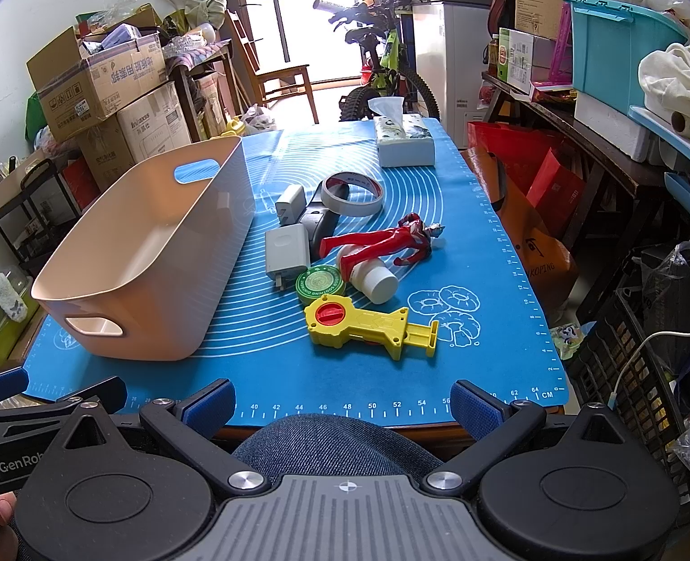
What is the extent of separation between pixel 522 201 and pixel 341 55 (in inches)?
113.42

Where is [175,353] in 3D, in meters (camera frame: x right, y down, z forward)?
(-0.164, 0.068, 0.293)

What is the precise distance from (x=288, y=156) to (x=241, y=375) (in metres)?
0.473

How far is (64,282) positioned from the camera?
1.001 ft

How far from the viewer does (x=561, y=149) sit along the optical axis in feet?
2.745

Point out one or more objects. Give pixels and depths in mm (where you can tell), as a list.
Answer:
- yellow toy key (372,329): 283 mm
- empty beige bin (142,278): 228 mm
- black crate (642,372)
- green round tin (320,283): 338 mm
- tissue box (406,138): 503 mm
- bicycle (386,57): 1087 mm

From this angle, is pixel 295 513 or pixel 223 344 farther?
pixel 223 344

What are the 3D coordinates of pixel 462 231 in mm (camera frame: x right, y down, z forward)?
(146, -63, 402)

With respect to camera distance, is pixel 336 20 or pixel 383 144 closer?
pixel 383 144

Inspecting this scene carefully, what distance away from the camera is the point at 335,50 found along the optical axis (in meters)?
2.737

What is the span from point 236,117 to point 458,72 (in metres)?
1.263

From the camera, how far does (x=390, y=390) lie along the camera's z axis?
10.53 inches

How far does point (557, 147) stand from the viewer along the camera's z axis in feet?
2.708

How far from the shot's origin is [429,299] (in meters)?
0.332

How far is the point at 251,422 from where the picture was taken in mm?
260

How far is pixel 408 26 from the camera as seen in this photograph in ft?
5.285

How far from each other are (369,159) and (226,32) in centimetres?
181.0

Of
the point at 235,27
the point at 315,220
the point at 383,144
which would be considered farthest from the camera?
the point at 235,27
